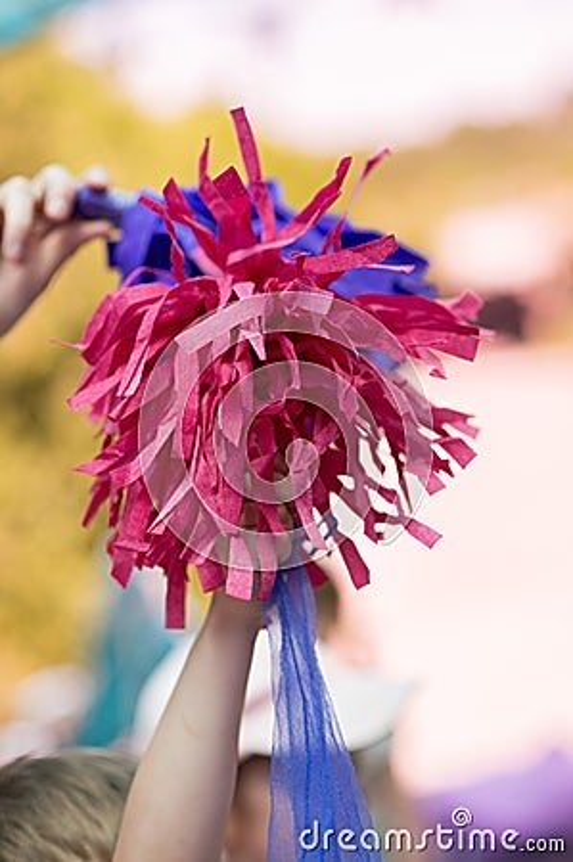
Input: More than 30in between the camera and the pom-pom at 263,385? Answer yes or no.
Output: yes
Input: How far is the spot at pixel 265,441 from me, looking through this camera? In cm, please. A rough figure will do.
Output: 142cm
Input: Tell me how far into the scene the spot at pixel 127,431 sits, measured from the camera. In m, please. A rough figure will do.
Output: 1.47m
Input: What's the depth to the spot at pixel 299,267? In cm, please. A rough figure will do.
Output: 145cm
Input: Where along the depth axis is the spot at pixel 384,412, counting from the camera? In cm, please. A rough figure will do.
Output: 147cm
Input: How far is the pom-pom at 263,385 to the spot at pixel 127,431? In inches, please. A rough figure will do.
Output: 4in
